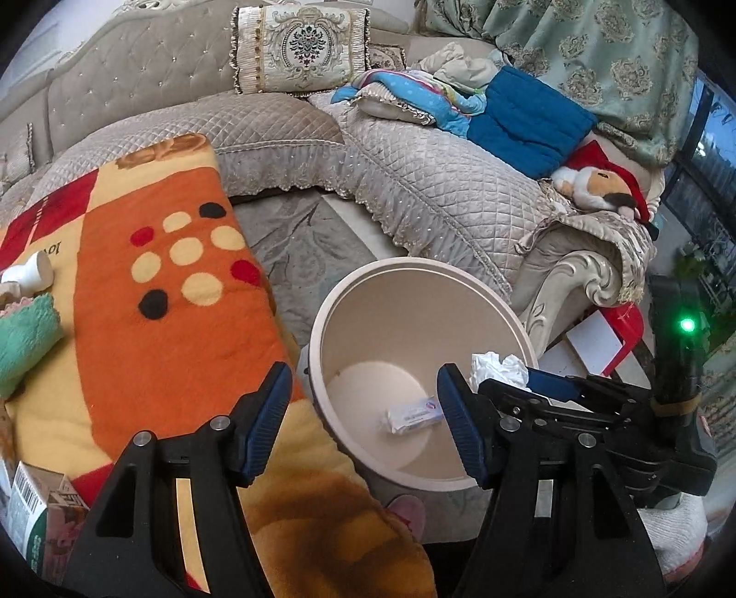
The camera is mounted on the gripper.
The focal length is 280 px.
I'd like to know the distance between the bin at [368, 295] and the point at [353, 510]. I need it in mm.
248
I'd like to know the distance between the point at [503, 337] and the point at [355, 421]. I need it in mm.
268
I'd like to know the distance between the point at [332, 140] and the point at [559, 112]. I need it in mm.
863
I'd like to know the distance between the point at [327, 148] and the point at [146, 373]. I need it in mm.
1053
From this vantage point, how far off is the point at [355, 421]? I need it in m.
0.439
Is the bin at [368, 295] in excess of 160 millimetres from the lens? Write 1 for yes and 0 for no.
1
